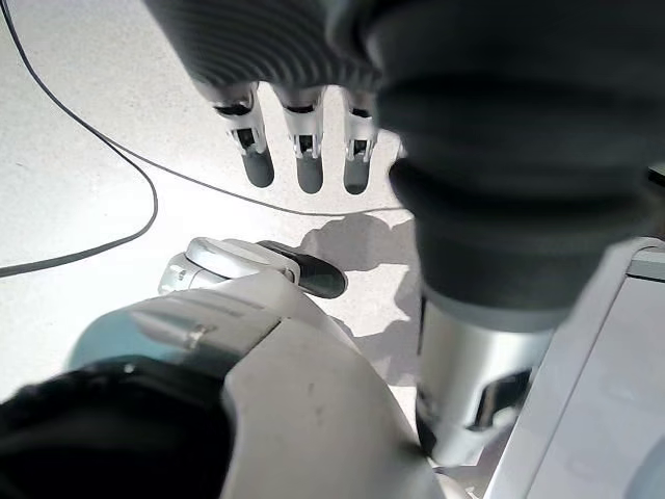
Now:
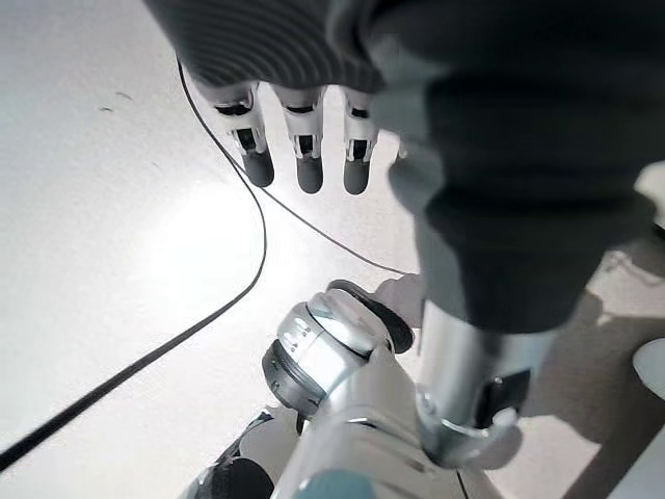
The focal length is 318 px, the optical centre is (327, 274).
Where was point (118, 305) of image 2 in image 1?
[27, 330]
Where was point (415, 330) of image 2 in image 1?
[347, 274]
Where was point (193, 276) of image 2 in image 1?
[102, 276]
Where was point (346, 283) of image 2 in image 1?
[268, 243]
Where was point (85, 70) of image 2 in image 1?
out of view
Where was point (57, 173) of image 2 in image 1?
out of view
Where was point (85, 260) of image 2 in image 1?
out of view
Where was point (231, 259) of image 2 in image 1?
[138, 248]
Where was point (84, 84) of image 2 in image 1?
out of view
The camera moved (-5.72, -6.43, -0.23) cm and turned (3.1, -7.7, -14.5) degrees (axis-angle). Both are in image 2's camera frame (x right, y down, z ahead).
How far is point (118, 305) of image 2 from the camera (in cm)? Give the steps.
Match in image 1: (27, 330)
Lens distortion: too large to triangulate
Estimated depth ≈ 74.8 cm
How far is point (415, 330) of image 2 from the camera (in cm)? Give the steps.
Match in image 1: (347, 274)
Lens distortion: small
Corrected for the turn = (347, 274) rotated by (-3.1, 7.7, 14.5) degrees = (387, 302)
Disparity in x = 387 − 415 = -28 px
Pixels from centre = 387 − 327 = 60 px
Depth = (focal length × move right − pixels from centre × move ahead) ÷ disparity = (318 × (-5.72) − 60 × (-0.23)) ÷ (-28) = (-1818.96 − (-13.8)) ÷ (-28) = -1805.16 ÷ (-28) = 64.5 cm
